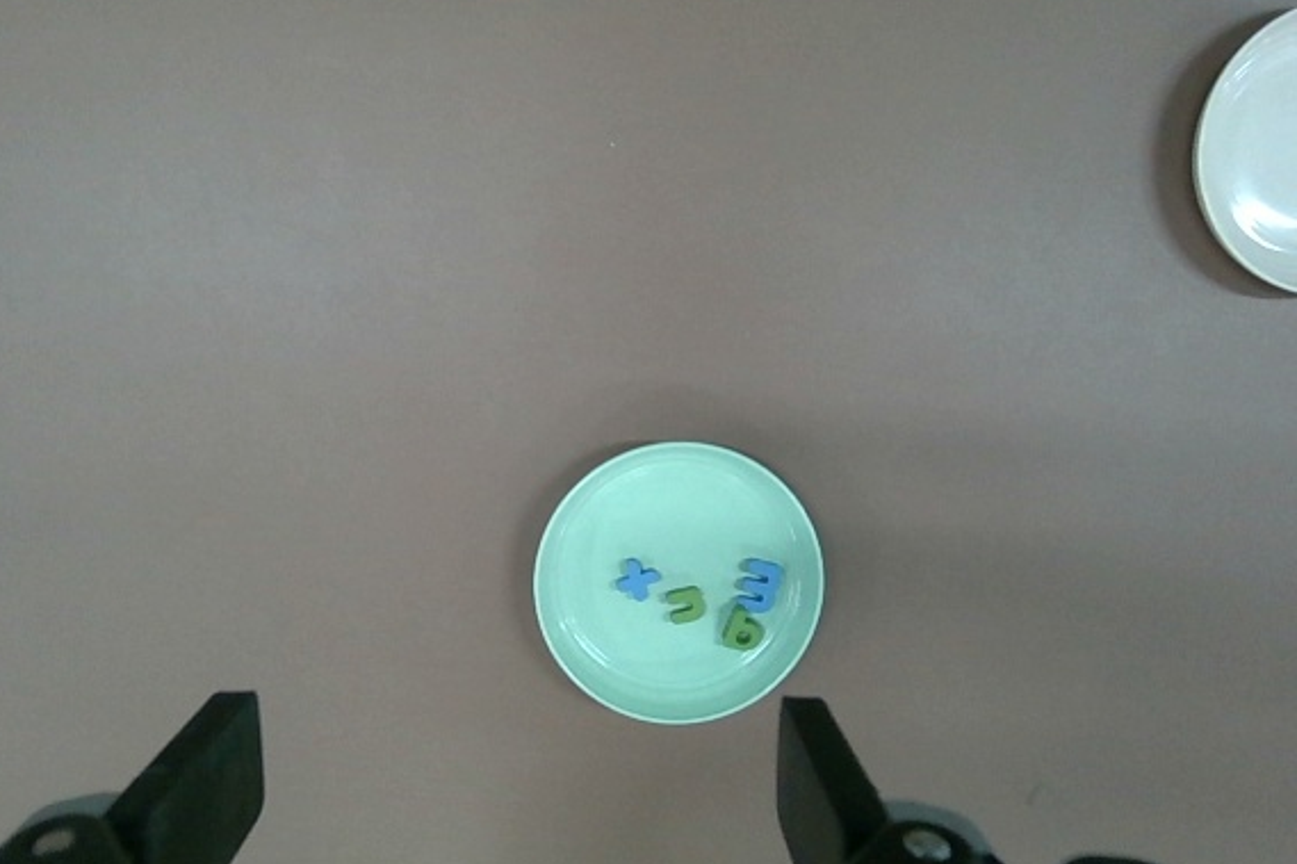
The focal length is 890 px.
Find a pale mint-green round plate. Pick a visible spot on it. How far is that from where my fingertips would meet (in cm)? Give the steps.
Where the fingertips would meet: pixel (519, 747), depth ≈ 16.4 cm
Pale mint-green round plate: pixel (687, 507), depth ≈ 62.6 cm
Forward = object depth − fingertip depth = 62.6 − 16.4 = 46.2 cm
Right of the fingertips ≈ 9.0 cm
Down from the fingertips ≈ 0.4 cm
Straight-line distance = √(forward² + right² + down²) = √(46.2² + 9.0² + 0.4²) = 47.1 cm
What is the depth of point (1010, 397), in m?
0.628
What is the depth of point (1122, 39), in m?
0.604
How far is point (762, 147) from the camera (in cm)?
60.6
